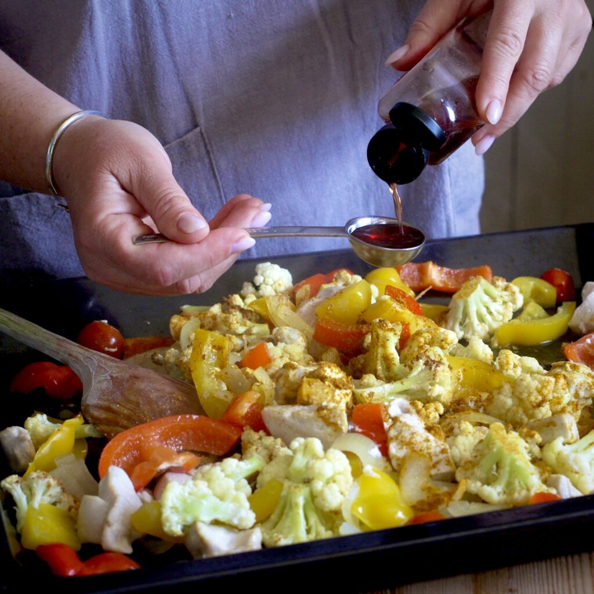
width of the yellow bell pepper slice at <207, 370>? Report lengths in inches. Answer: 0.6 inches
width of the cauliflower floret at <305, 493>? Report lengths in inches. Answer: 1.6 inches
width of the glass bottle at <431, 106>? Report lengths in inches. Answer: 1.8 inches
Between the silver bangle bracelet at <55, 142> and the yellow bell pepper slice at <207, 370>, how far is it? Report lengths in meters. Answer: 0.135 meters
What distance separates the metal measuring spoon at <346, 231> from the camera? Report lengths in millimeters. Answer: 544 millimeters
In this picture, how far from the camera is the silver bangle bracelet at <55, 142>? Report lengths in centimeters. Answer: 53.1 centimeters
